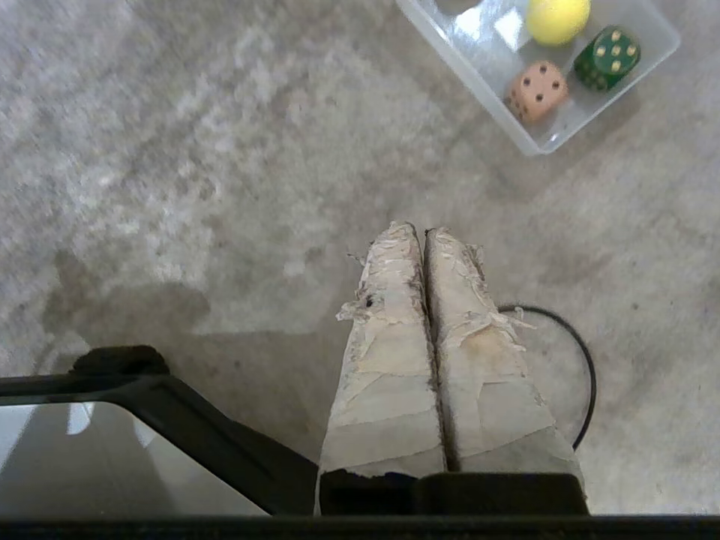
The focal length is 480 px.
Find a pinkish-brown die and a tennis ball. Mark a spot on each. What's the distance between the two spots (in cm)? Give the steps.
Pinkish-brown die: pixel (538, 87), depth ≈ 50.8 cm
Tennis ball: pixel (562, 21), depth ≈ 50.2 cm
Offset in the image plane ≈ 7.2 cm
Depth offset = 50.8 - 50.2 = 0.6 cm
Total distance = sqrt(offset in the image plane^2 + depth offset^2) = sqrt(7.2^2 + 0.6^2) = 7.2 cm
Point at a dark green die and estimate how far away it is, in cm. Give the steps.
Location: (608, 57)
Opposite edges: (589, 43), (625, 76)
Apparent span = sqrt((625 - 589)^2 + (76 - 43)^2) = 49 px
Physical span ≈ 5.1 cm
Distance from the camera = focal length * physical span / apparent span = 480 * 5.1 / 49 = 50.0 cm
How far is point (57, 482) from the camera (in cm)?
35.0
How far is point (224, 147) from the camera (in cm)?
58.8
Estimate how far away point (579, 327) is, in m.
0.567
